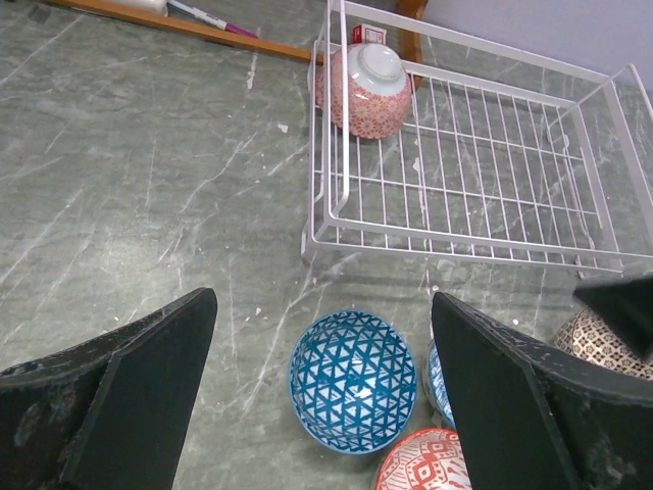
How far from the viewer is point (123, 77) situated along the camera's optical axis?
43.6 cm

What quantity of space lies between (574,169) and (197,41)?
1.883 feet

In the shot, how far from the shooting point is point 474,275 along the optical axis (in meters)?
0.485

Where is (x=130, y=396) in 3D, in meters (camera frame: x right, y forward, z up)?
(-0.044, 0.089, -0.033)

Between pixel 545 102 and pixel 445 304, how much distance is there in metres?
0.567

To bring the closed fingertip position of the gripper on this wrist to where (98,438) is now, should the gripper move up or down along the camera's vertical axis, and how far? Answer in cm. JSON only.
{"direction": "down", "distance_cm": 1.8}

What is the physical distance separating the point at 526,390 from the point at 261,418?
0.324 m

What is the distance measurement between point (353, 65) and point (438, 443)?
371 millimetres

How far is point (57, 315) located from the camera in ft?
1.112

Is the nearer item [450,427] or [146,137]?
[450,427]

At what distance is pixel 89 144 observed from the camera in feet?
1.310

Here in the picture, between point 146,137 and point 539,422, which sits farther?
point 146,137

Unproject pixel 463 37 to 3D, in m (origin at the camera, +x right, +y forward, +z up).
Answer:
(0.164, 0.471, 0.250)

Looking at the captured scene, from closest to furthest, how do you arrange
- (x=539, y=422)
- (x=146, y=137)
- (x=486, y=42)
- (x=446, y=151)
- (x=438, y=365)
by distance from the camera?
(x=539, y=422) < (x=438, y=365) < (x=146, y=137) < (x=486, y=42) < (x=446, y=151)

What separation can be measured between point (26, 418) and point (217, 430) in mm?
320

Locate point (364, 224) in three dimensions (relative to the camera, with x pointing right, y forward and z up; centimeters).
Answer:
(3.3, 34.1, 2.0)

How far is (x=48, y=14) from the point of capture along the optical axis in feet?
1.426

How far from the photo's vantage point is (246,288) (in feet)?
1.300

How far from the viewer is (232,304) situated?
0.387 metres

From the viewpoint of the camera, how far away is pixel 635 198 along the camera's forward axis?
636 mm

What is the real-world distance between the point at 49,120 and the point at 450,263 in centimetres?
45.9

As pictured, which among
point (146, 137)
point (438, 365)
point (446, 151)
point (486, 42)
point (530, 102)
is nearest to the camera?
point (438, 365)

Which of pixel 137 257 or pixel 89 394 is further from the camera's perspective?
pixel 137 257

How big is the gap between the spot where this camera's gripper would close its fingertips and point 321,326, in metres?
0.210

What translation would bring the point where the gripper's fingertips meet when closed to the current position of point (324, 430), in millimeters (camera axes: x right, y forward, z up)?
(-2, 185, -135)

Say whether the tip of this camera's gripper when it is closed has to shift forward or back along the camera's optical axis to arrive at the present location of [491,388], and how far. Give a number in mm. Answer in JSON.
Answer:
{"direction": "back", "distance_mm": 56}

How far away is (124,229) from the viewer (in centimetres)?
38.1
